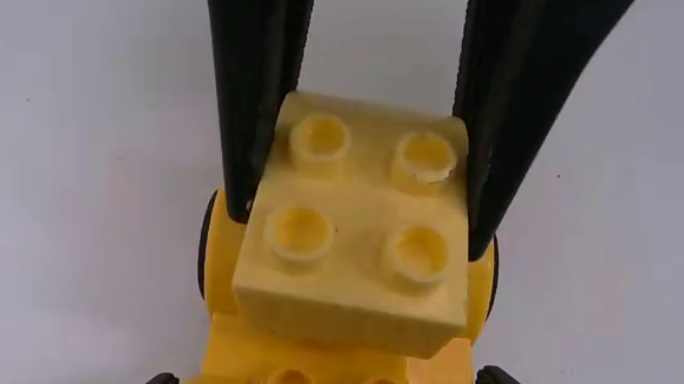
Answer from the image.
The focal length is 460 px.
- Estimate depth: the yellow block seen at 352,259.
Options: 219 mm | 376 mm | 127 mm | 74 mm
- 74 mm
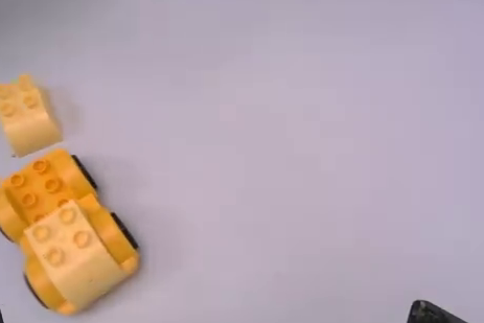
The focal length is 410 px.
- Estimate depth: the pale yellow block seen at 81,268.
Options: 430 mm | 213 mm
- 213 mm
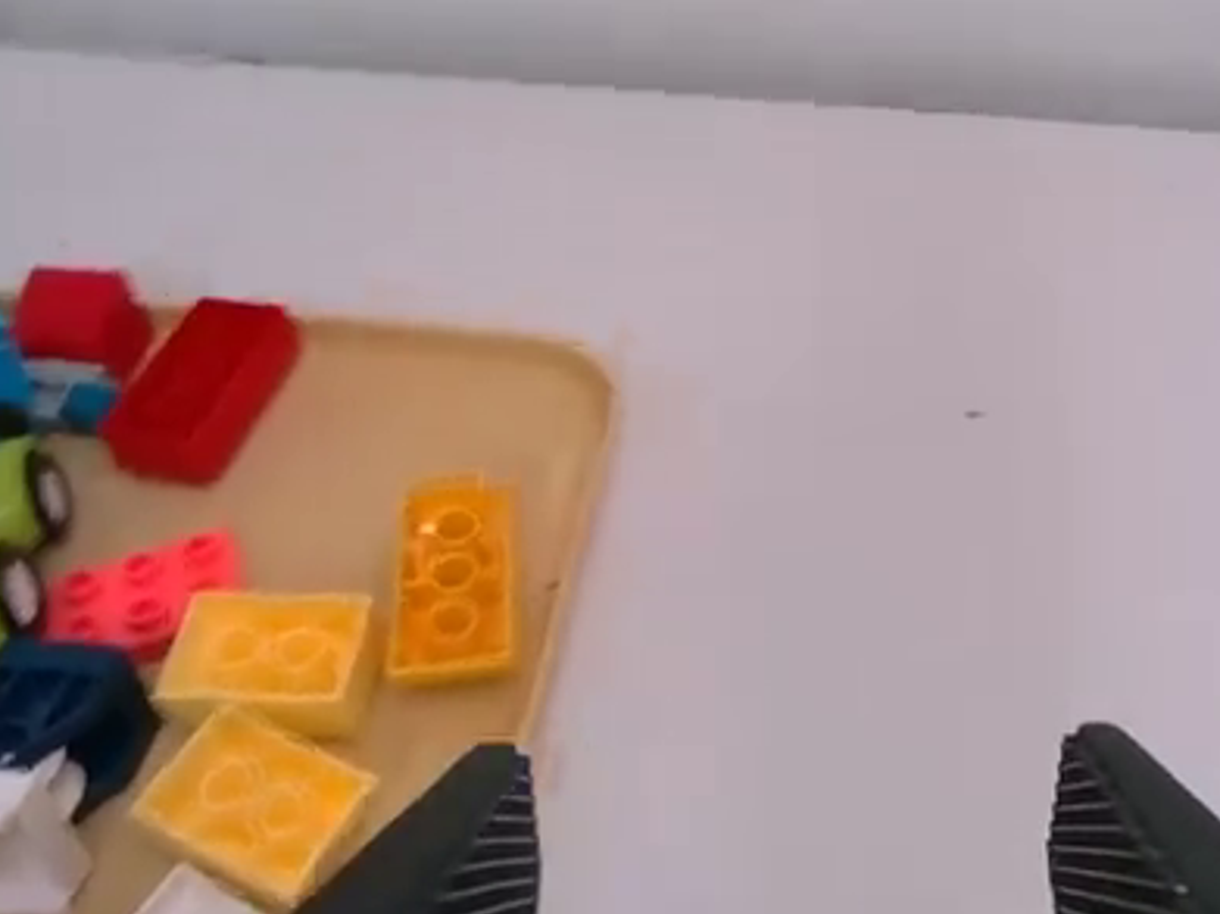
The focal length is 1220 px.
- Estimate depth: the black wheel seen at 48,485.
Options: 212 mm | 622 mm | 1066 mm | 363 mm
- 363 mm
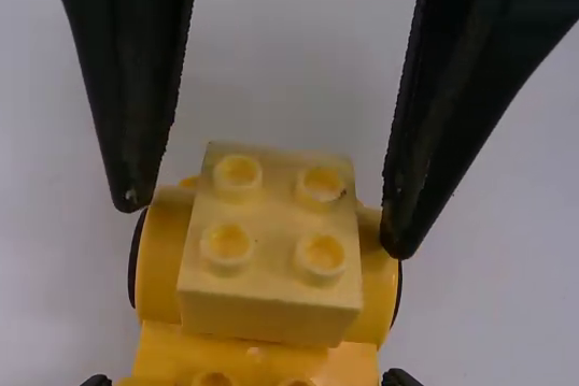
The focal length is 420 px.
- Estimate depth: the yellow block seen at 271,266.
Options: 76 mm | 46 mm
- 76 mm
